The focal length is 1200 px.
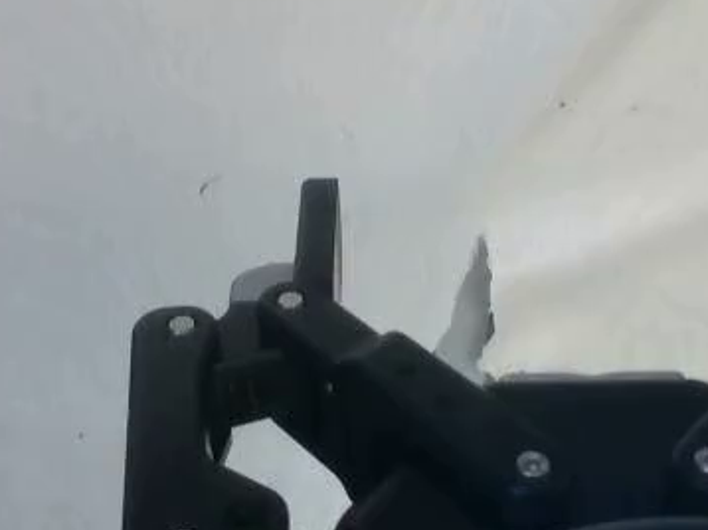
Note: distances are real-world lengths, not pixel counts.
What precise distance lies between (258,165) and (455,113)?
10.6 cm

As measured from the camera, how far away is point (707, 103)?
0.617 metres

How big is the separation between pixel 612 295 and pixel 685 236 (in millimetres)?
55

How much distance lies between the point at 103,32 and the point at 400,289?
0.215 metres

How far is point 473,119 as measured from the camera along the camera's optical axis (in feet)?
2.031

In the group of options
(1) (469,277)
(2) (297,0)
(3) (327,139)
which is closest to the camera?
(2) (297,0)

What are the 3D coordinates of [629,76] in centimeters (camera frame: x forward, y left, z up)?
(60.6, -13.7, 9.3)

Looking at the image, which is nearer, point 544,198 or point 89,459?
point 544,198

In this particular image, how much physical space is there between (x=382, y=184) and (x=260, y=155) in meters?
0.066

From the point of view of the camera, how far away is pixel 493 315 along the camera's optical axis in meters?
0.703

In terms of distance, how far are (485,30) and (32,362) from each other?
1.086ft

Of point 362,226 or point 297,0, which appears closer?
point 297,0

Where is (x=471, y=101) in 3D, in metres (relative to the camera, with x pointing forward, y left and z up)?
(0.612, -0.059, 0.082)

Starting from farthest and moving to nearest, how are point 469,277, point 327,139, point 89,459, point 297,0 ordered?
point 89,459 > point 469,277 > point 327,139 > point 297,0

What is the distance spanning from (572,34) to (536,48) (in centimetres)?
1.8

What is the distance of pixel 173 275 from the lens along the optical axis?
680 mm

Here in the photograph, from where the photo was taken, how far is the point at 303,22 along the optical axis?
0.585 metres

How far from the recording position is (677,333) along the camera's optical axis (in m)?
0.716

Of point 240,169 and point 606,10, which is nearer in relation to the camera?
point 606,10

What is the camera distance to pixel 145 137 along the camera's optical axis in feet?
2.043

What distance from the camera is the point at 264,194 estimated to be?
646 millimetres

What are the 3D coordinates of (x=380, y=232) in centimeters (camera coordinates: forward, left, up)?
(66.2, -1.5, 1.8)

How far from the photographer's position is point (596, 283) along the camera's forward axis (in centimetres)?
68.9
